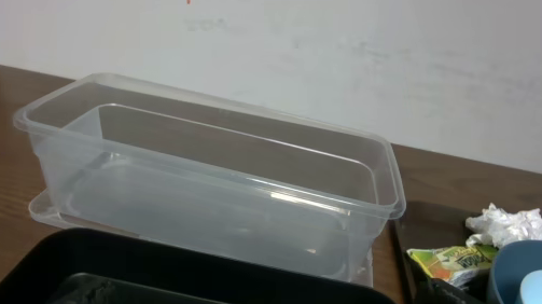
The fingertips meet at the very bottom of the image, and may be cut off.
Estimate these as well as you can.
Compared with the fingertips, the tissue sits off to the side by 10.3 inches to the right.
